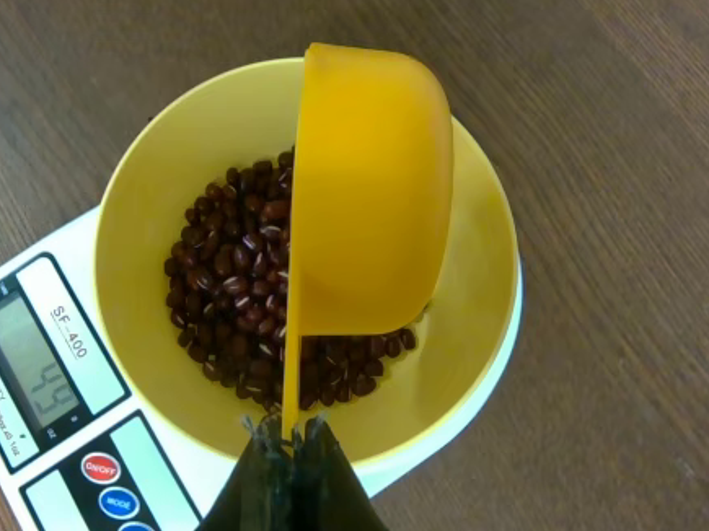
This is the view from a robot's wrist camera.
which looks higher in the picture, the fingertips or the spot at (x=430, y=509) the fingertips
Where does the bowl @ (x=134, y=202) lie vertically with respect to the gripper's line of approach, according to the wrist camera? up 17mm
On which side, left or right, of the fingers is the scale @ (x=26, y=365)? left
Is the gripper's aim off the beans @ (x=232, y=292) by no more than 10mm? no
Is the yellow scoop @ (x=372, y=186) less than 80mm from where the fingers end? yes
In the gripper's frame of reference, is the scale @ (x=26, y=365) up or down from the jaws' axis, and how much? down 55mm
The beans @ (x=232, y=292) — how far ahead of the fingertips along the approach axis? 83mm
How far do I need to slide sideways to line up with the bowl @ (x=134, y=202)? left 51mm
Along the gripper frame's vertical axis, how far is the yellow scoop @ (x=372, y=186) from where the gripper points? up 37mm
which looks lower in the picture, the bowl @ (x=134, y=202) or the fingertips the fingertips
